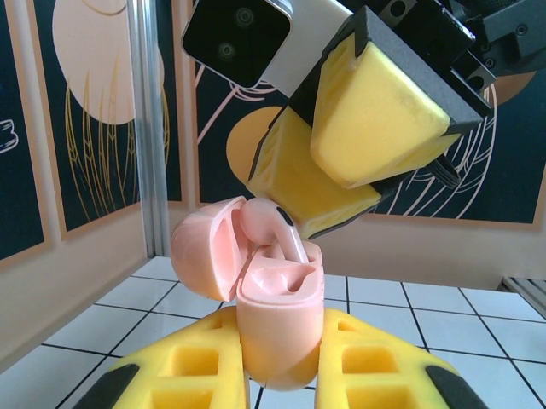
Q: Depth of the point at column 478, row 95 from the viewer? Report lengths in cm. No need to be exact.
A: Around 14 cm.
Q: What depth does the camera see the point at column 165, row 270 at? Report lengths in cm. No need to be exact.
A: 65 cm, roughly.
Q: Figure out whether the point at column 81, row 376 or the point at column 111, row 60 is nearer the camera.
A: The point at column 81, row 376, it seems.
